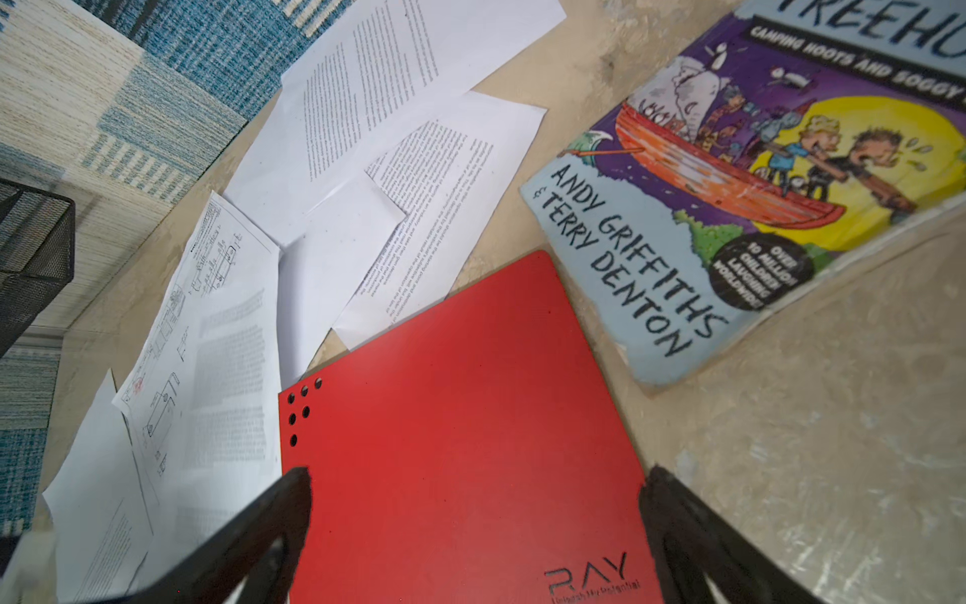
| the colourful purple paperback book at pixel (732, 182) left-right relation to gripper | right |
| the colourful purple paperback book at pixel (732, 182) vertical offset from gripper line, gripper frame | up: 0.064 meters |
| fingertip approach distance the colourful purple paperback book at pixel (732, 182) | 0.088 meters |
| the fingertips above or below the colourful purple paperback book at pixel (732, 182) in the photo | below |
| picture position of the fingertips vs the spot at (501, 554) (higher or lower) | higher |
